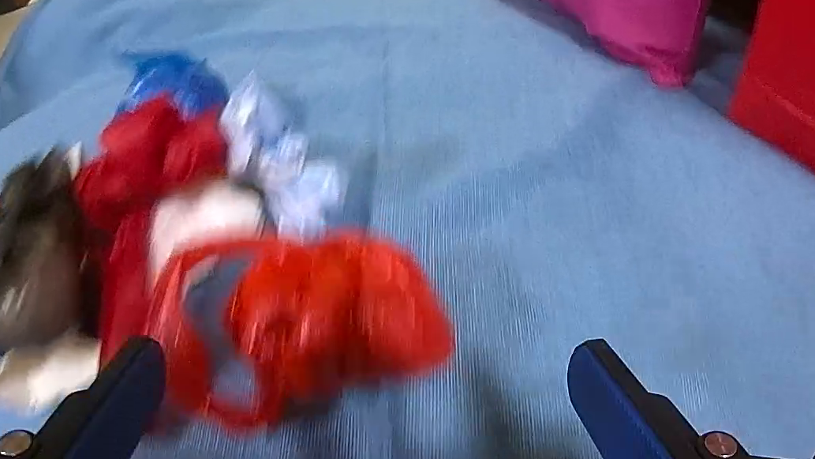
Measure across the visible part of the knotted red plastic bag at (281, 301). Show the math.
True span ~ 5.7 cm
Edge pixels: (260, 239), (315, 401)
Span in the image = sqrt((315 - 260)**2 + (401 - 239)**2) = 171 px
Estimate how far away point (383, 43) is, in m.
0.399
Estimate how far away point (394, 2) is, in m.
0.492
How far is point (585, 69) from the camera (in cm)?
32.8
